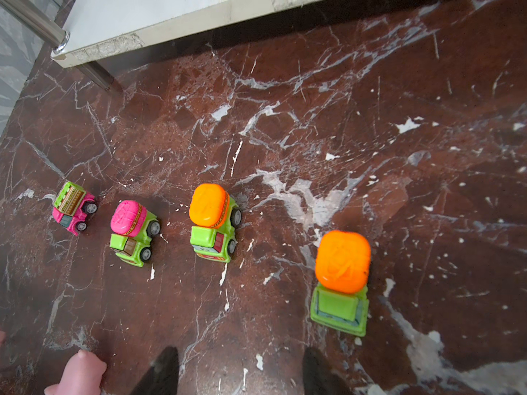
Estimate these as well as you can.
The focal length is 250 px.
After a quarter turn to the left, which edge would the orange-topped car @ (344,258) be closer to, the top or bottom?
Top
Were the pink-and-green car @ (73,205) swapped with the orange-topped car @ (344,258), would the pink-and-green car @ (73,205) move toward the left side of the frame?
No
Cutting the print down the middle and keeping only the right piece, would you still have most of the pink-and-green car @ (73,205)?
No
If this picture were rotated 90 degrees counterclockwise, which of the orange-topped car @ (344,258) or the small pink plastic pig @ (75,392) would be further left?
The orange-topped car
